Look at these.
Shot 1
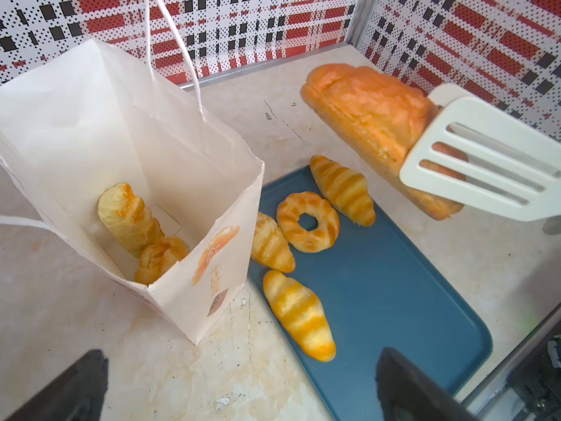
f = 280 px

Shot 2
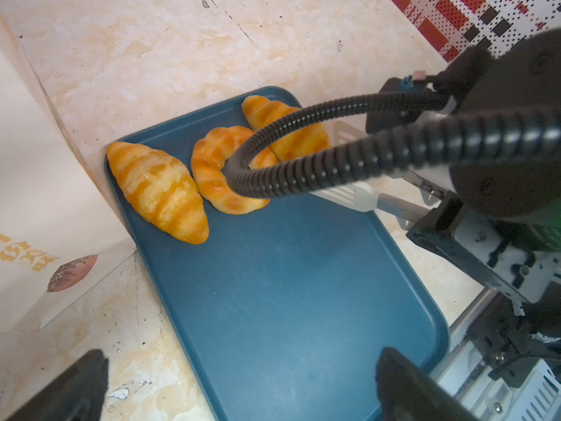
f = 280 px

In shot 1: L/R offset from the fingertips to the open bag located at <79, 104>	left: 15.8 cm
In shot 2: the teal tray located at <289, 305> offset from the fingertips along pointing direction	16.2 cm
